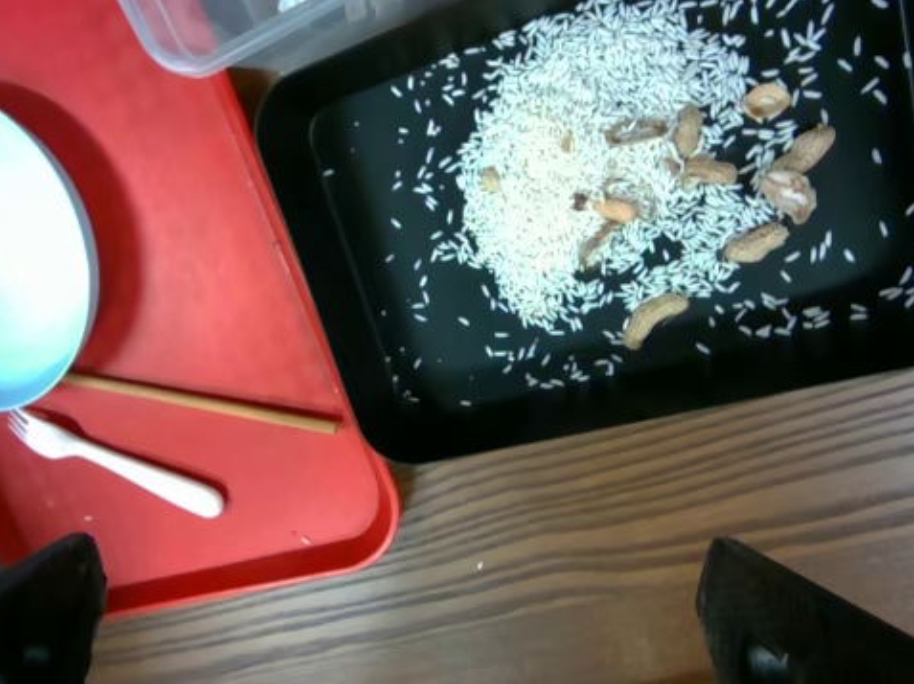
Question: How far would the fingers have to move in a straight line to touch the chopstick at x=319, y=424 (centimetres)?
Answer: 25.8

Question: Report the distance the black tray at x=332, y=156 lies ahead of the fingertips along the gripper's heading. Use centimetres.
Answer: 24.3

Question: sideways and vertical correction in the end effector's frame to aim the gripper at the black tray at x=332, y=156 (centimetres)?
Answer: left: 3.5, then up: 2.6

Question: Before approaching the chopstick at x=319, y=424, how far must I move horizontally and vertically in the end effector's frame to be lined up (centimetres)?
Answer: left: 4.7, then down: 11.7

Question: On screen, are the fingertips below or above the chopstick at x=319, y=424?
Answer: below

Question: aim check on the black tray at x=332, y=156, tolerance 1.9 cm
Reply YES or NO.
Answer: NO

